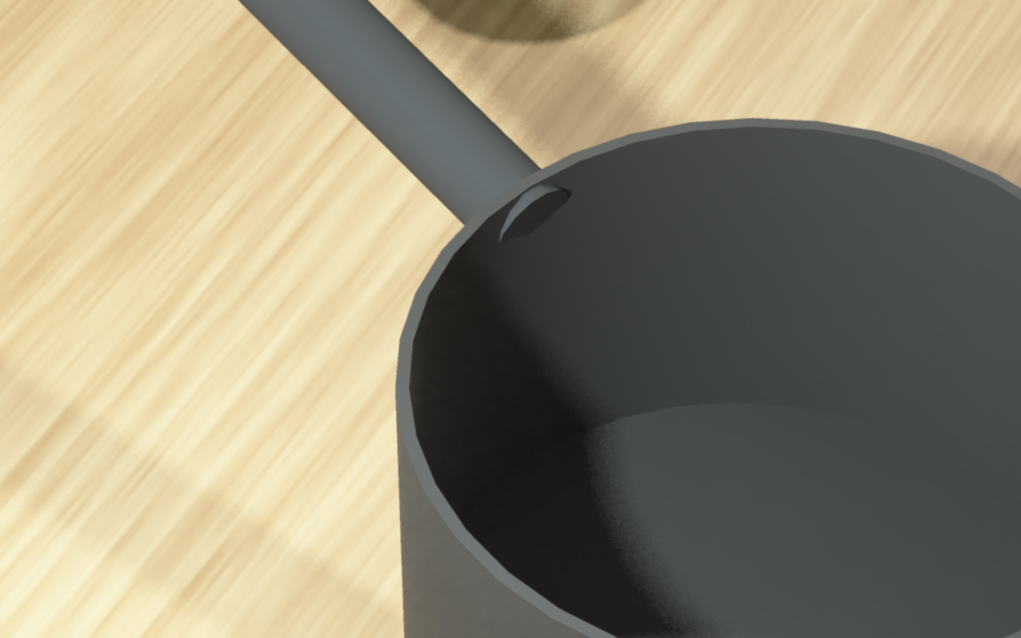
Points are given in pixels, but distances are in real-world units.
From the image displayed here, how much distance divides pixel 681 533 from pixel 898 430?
6.4cm

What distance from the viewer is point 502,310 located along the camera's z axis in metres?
0.876

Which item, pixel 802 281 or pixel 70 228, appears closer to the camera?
pixel 802 281

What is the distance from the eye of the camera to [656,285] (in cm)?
90.4

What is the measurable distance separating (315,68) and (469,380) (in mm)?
82

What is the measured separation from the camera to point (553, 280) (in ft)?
2.902

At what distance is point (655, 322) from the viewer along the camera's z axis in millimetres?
912

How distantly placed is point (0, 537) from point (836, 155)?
0.723ft

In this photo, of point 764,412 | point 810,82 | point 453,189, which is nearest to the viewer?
point 453,189

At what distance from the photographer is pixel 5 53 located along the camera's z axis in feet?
3.371

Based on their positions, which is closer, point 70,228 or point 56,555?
point 56,555

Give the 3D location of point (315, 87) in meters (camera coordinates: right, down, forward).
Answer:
(-0.053, -0.063, 1.021)

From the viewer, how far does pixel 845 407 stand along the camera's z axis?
0.932 metres

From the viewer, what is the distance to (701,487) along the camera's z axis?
3.007ft

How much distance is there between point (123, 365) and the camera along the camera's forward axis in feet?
3.104

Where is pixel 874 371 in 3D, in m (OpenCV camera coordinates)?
(0.089, 0.013, 0.920)

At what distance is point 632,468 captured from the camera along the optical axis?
0.920 metres

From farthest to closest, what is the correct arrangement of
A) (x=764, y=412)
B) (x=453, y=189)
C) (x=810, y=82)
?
(x=810, y=82) → (x=764, y=412) → (x=453, y=189)

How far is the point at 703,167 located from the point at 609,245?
0.029 meters

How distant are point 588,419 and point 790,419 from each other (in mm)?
51

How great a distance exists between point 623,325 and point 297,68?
161mm

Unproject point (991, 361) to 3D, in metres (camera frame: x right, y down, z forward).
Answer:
(0.115, 0.010, 0.895)

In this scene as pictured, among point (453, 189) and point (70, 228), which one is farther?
point (70, 228)
